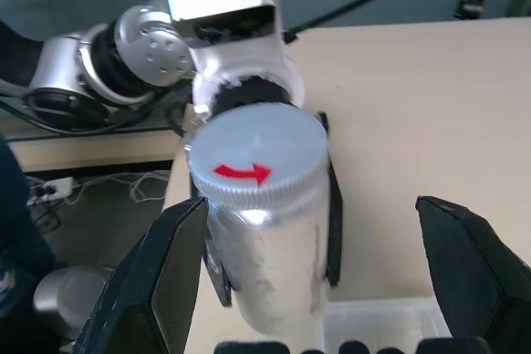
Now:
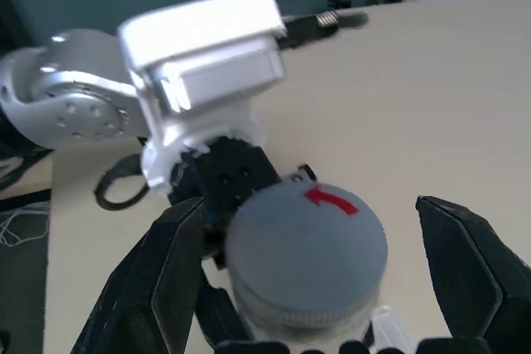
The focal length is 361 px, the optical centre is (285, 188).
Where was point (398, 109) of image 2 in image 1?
[498, 120]
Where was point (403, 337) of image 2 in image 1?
[434, 326]
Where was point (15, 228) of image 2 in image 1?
[143, 187]
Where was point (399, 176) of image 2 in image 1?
[479, 184]
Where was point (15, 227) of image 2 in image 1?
[143, 187]
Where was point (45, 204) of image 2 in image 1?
[167, 172]
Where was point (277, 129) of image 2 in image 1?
[365, 123]
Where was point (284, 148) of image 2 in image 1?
[367, 140]
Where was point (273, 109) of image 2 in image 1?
[366, 105]
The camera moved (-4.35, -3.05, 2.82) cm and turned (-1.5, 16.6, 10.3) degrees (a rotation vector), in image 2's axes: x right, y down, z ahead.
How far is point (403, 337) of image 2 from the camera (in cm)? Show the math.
Same point in image 1: (434, 326)
Lens distortion: small
Without the rotation = (434, 326) rotated by (1.5, -16.6, -10.3) degrees = (341, 288)
Parallax in x = 341 - 403 = -62 px
Pixels from centre = 341 - 285 = 56 px
Depth = (focal length · move right - pixels from centre · move ahead) / parallax = (361 · (-4.35) - 56 · 2.82) / (-62) = (-1570.35 - 157.92) / (-62) = -1728.27 / (-62) = 27.9 cm
